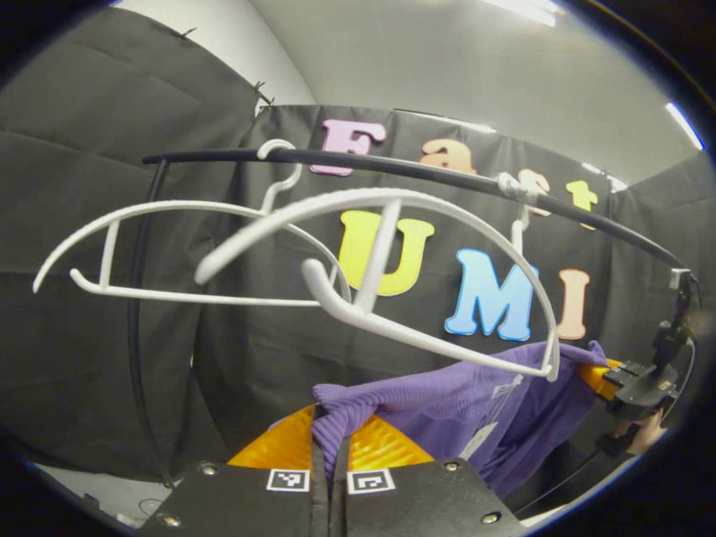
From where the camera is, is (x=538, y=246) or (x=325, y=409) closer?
(x=325, y=409)

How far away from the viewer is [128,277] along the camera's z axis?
624 millimetres

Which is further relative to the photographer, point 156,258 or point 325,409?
point 156,258

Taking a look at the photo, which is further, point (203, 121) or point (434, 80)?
point (434, 80)

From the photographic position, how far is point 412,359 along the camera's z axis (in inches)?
30.95

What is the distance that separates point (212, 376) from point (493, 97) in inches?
127.13

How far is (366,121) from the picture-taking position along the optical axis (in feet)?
3.555

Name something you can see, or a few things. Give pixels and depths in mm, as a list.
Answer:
- black rail (424,172): 248 mm
- purple garment (457,410): 145 mm

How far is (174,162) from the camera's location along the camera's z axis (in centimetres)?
28.3

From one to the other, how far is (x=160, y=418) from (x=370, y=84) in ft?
11.579

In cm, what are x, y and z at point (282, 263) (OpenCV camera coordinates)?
(-26.6, -2.0, 92.0)

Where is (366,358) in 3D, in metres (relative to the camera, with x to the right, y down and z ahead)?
(0.033, 0.324, 0.803)

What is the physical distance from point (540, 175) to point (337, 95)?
2743mm

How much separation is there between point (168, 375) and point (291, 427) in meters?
1.010

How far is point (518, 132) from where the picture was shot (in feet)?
7.242

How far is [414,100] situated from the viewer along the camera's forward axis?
2408mm

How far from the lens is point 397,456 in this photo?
7.1cm

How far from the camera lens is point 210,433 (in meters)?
0.832
